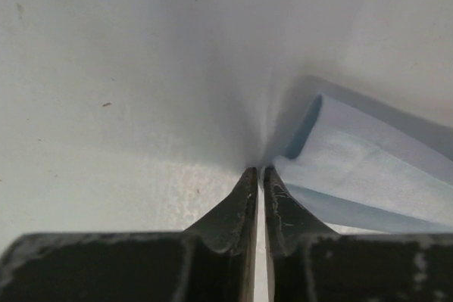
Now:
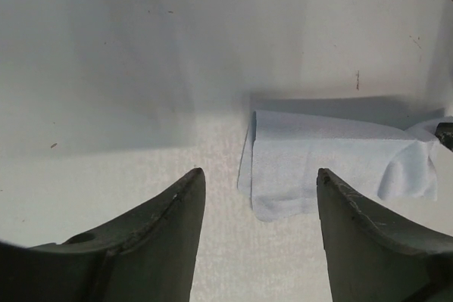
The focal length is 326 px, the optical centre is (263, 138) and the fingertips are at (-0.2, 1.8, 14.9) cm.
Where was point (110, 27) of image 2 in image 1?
out of view
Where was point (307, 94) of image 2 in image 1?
[395, 101]
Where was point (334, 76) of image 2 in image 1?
[437, 97]
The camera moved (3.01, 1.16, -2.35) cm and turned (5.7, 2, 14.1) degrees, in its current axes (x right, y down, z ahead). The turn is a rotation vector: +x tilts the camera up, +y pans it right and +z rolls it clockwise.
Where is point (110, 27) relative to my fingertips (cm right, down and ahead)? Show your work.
Match in image 1: out of view, so can't triangulate
Depth by eye ≈ 13.3 cm
Right of the camera = (x − centre x) × depth / focal length = (110 − 263) × 13.3 / 326 = -6.2 cm
Down from the camera = (y − centre y) × depth / focal length = (27 − 138) × 13.3 / 326 = -4.5 cm
Offset = (right, down, depth) − fingertips = (-6.2, -4.5, 13.3) − (-0.2, 1.8, 14.9) = (-6.0, -6.3, -1.6) cm
Between the fingers? no
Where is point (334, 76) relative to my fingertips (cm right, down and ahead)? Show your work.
Match in image 1: (437, 97)
Lens distortion: small
With the camera's turn undone = (437, 97) rotated by (-5.7, -2, -14.1) degrees = (410, 91)
Parallax in x = 410 − 334 = 76 px
Pixels from centre = 410 − 263 = 147 px
Depth = (focal length × move right − pixels from centre × move ahead) / parallax = (326 × 3.01 − 147 × (-2.35)) / 76 = (981.26 − (-345.45)) / 76 = 1326.71 / 76 = 17.5 cm
Right of the camera = (x − centre x) × depth / focal length = (334 − 263) × 17.5 / 326 = 3.8 cm
Down from the camera = (y − centre y) × depth / focal length = (76 − 138) × 17.5 / 326 = -3.3 cm
Offset = (right, down, depth) − fingertips = (3.8, -3.3, 17.5) − (-0.2, 1.8, 14.9) = (4.0, -5.1, 2.6) cm
Between the fingers? no
